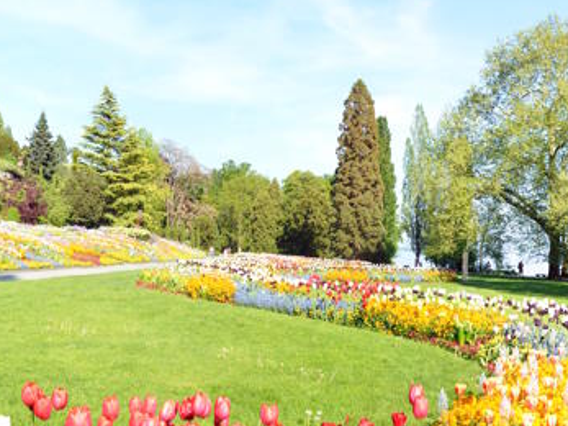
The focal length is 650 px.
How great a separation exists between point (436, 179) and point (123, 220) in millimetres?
22669

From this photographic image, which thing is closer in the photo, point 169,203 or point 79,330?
point 79,330

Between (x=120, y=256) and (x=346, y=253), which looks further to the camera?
(x=346, y=253)

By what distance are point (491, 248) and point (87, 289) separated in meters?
21.1

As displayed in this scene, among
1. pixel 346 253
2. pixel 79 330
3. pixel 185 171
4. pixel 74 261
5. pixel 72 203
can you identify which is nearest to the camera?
pixel 79 330

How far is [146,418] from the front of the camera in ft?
10.7

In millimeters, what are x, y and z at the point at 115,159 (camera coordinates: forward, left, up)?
(49735, 11812, 3894)

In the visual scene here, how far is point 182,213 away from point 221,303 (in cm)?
3753

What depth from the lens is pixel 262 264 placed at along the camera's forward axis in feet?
74.9

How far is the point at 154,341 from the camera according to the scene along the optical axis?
978cm

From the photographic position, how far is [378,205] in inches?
1641

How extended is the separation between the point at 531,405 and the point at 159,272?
14835 millimetres

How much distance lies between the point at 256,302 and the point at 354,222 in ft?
88.3

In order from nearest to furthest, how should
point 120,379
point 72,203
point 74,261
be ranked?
point 120,379 → point 74,261 → point 72,203

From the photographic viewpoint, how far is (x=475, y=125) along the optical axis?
28.5 m

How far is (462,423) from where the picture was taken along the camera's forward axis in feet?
15.7

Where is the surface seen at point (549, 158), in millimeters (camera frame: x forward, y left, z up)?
(26271, -11279, 2315)

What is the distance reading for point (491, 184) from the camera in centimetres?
2701

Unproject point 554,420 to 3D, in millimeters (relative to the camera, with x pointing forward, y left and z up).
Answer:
(4040, -1749, -1343)

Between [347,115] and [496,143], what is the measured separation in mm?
15560

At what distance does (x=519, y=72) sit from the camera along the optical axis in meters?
27.4

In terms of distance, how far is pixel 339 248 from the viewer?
134ft

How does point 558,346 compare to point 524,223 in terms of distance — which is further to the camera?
point 524,223
